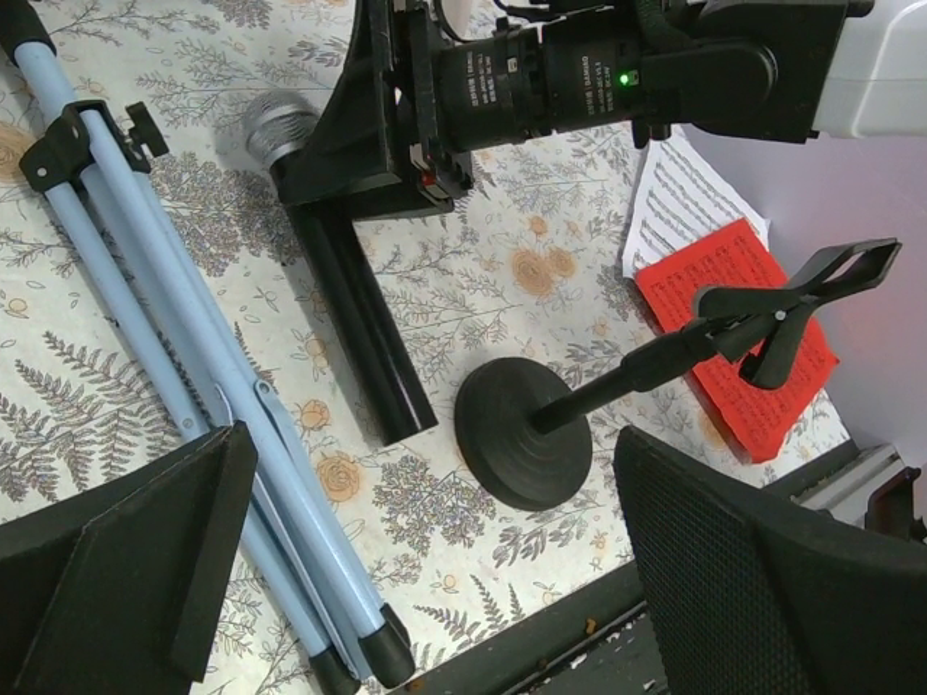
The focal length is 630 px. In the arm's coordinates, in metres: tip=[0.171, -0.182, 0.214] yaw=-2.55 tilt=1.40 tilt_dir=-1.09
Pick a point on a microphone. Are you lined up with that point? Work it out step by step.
Microphone: at (280, 115)
Spot straight below the gripper: (222, 563)
Offset right in the picture ≈ -0.019 m, after correcting for the viewing angle (in raw pixels, the point is right of the landing spot)
Offset up in the picture ≈ 0.254 m
Picture right, in the arm's axes = (cos(yaw), sin(yaw)) = (cos(-2.55), sin(-2.55)) = (-0.830, -0.558)
Picture up, in the arm's axes = (-sin(yaw), cos(yaw)) = (0.558, -0.830)
Move = offset right × picture right + offset up × picture up = -0.019 × (-0.830, -0.558) + 0.254 × (0.558, -0.830) = (0.158, -0.200) m
Goal = tip + move = (0.171, -0.182) + (0.158, -0.200) = (0.329, -0.382) m
Distance to move = √(0.158² + (-0.200)²) = 0.255 m
Lined up (within 0.02 m)? 0.255 ≥ 0.02, so no
